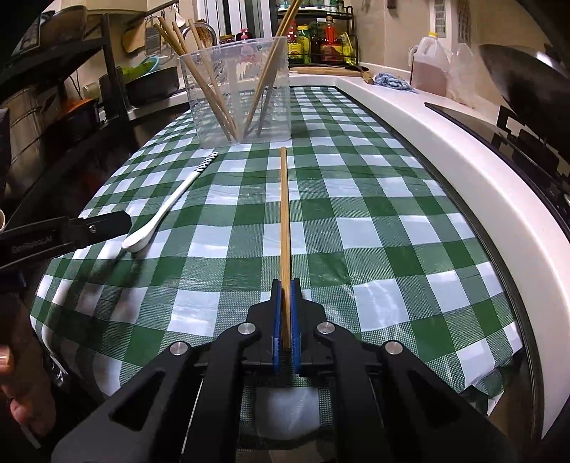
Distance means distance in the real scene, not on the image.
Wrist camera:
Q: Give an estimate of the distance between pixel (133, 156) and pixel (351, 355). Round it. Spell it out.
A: forty-six centimetres
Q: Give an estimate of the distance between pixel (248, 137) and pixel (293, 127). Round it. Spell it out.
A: eight centimetres
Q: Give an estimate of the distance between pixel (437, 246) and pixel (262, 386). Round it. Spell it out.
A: sixteen centimetres
